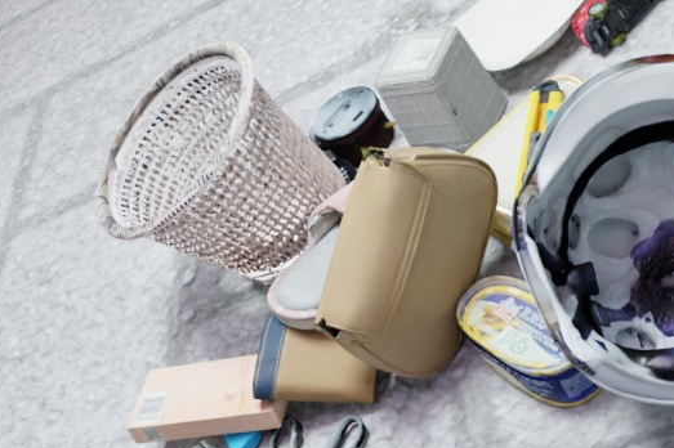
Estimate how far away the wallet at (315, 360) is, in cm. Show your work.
Edge pixels: (254, 374), (378, 374)
Physical size across the view ≈ 11.5 cm
Size in pixels = 378 - 254 = 124 px
Focal length ≈ 1180 px
Distance = focal length * physical size / size in pixels = 1180 * 11.5 / 124 = 109.4 cm
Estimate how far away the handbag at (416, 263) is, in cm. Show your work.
Edge pixels: (441, 149), (378, 371)
Physical size across the view ≈ 20.4 cm
Size in pixels = sqrt((441 - 378)^2 + (371 - 149)^2) = 231 px
Distance = focal length * physical size / size in pixels = 1180 * 20.4 / 231 = 104.2 cm
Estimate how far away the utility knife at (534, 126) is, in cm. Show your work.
Edge pixels: (563, 91), (516, 192)
Physical size across the view ≈ 10.2 cm
Size in pixels = sqrt((563 - 516)^2 + (192 - 91)^2) = 111 px
Distance = focal length * physical size / size in pixels = 1180 * 10.2 / 111 = 108.4 cm
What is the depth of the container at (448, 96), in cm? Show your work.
Edge pixels: (396, 37), (474, 143)
Physical size across the view ≈ 13.8 cm
Size in pixels = sqrt((474 - 396)^2 + (143 - 37)^2) = 132 px
Distance = focal length * physical size / size in pixels = 1180 * 13.8 / 132 = 123.4 cm
